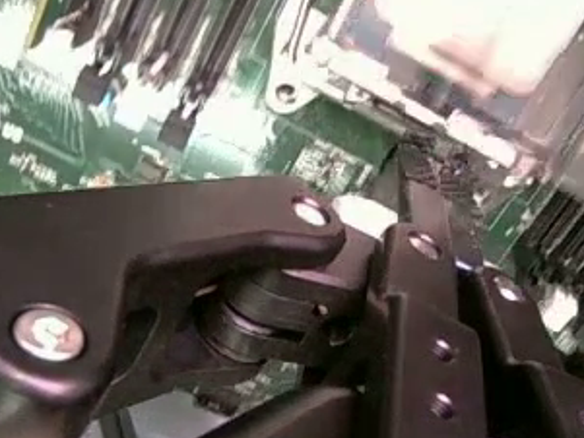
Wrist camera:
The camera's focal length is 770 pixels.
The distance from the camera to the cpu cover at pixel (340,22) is 18 cm.
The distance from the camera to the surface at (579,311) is 19 cm.
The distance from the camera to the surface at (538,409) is 9 cm.
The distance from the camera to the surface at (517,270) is 20 cm.
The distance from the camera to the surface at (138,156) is 20 cm.
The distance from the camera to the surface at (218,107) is 19 cm.
